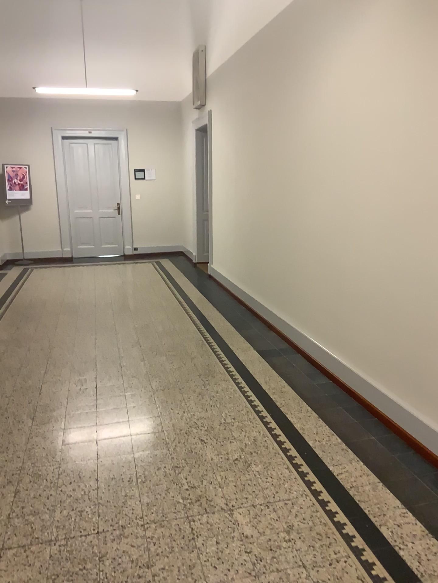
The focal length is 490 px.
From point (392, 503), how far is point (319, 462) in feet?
1.46

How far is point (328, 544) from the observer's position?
2.05 m

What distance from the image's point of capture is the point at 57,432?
295 centimetres

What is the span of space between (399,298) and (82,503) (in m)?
2.07

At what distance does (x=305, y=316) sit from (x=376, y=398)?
4.05ft

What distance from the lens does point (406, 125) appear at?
2719 mm

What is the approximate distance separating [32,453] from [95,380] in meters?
1.01

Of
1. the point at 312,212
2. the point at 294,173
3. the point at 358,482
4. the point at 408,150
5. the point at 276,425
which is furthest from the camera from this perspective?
the point at 294,173

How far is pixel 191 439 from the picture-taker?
9.48 ft

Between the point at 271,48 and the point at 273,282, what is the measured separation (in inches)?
89.6

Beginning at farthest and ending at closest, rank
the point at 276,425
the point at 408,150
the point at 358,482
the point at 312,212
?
the point at 312,212
the point at 276,425
the point at 408,150
the point at 358,482

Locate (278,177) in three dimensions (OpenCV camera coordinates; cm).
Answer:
(58, -103, 466)

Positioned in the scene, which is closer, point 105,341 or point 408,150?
point 408,150

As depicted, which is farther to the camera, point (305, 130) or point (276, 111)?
point (276, 111)

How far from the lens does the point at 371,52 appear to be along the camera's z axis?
3023mm

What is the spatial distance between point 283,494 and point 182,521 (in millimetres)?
514

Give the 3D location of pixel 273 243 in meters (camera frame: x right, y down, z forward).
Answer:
(0.56, -0.42, 4.88)

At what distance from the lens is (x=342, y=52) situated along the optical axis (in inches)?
133

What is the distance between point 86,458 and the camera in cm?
268

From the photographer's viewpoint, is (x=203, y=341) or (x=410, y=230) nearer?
(x=410, y=230)

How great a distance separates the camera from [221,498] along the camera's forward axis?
7.70 feet

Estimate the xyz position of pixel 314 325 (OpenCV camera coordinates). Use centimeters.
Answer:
(82, 34, 409)

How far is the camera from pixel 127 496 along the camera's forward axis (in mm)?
2361
